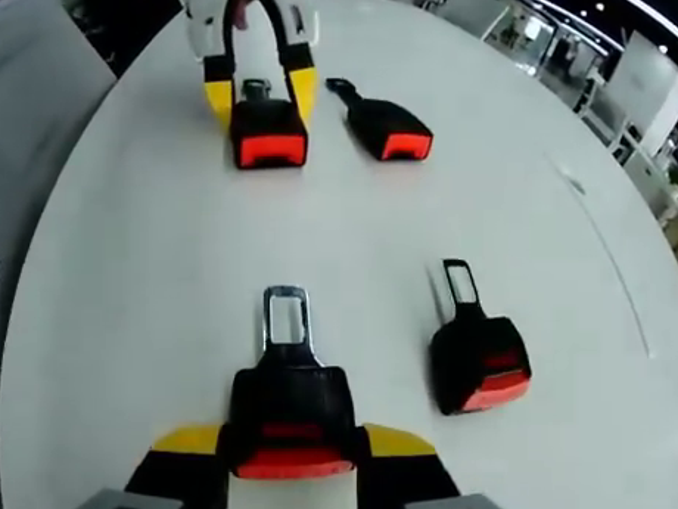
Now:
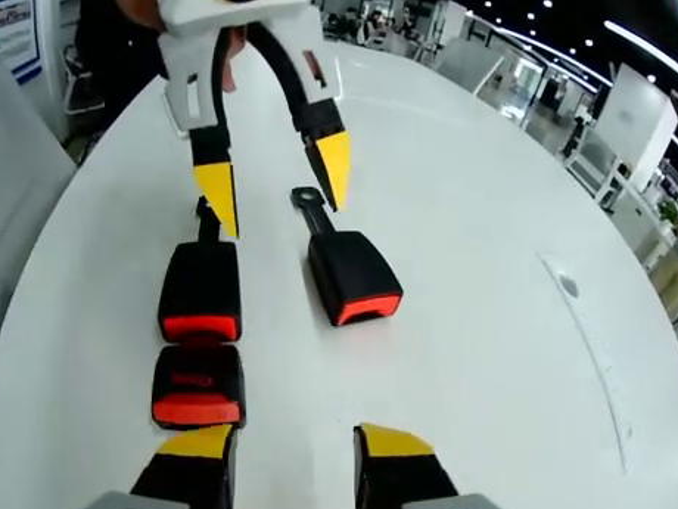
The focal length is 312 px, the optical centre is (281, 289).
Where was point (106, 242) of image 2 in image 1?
[160, 117]
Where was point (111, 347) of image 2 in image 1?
[175, 181]
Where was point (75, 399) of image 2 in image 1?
[137, 224]
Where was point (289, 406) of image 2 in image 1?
[349, 215]
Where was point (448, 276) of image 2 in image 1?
[467, 150]
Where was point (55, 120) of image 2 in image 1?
hidden
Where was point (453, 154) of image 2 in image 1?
[462, 76]
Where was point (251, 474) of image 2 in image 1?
[321, 268]
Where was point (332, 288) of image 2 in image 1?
[375, 130]
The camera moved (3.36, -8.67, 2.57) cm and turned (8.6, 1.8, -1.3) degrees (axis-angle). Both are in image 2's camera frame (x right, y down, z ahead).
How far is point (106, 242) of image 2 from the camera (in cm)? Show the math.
Same point in image 1: (160, 117)
Lens distortion: too large to triangulate
Depth by eye ≈ 24.2 cm
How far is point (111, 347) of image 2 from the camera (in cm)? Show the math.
Same point in image 1: (175, 181)
Lens distortion: too large to triangulate
Depth by eye ≈ 18.5 cm
